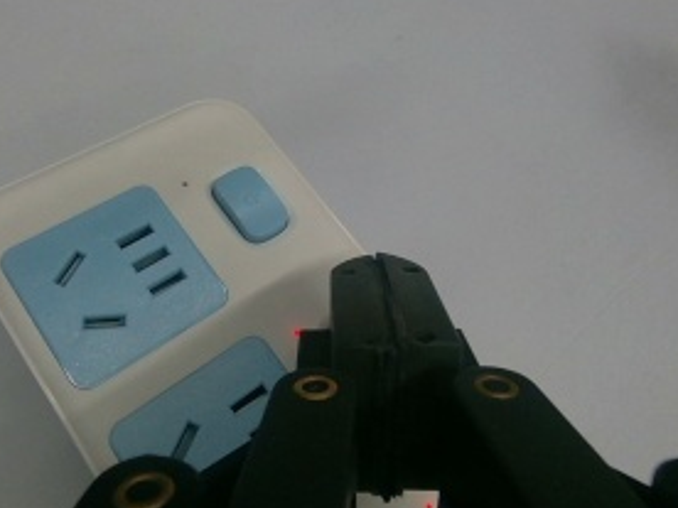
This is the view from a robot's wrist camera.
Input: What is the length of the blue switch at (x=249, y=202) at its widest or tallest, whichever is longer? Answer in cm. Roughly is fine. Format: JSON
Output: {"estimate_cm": 2}
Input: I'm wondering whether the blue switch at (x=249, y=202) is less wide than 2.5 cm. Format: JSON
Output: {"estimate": true}
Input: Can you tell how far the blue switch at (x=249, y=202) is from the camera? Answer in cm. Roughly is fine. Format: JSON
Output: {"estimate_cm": 12}
